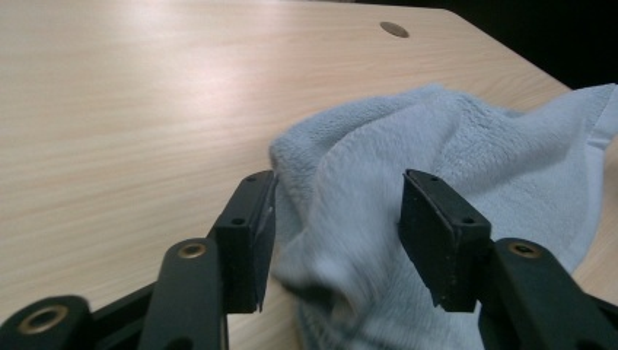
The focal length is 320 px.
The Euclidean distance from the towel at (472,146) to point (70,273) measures 0.232 m.
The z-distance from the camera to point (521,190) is 0.210 m.
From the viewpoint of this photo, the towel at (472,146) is 0.195 m away.
